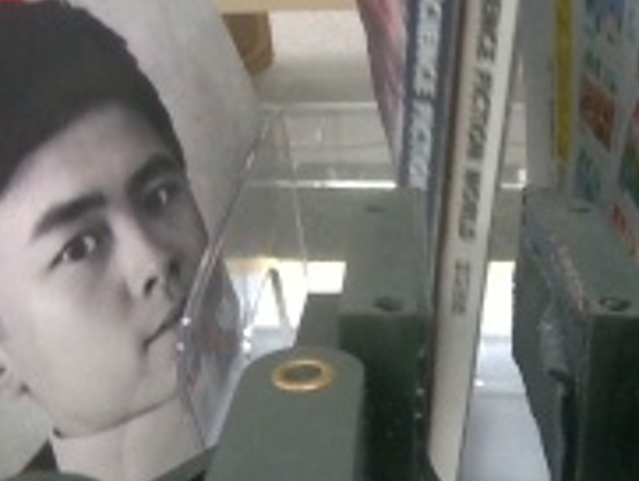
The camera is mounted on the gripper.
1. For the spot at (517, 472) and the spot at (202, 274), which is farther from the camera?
spot at (517, 472)
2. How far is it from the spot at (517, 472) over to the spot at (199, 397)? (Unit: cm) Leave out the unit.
14.1
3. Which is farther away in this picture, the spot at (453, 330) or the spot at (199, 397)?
spot at (199, 397)
